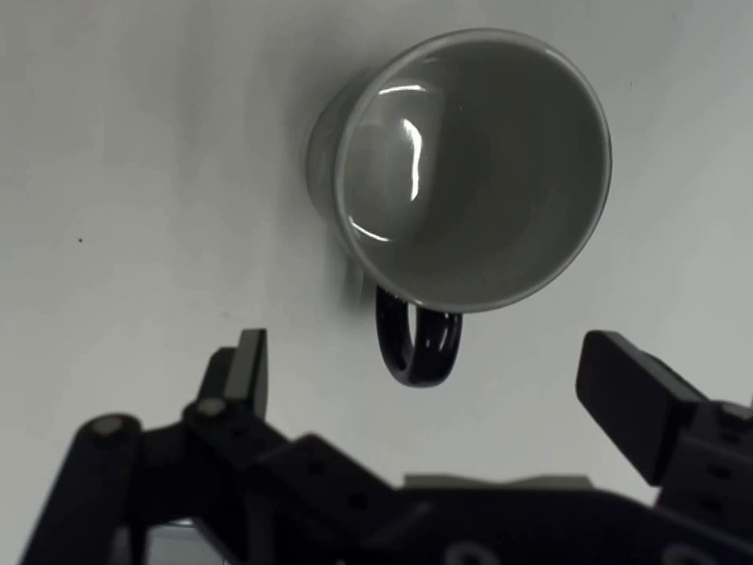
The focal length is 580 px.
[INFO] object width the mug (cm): 8.4
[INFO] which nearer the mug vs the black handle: black handle
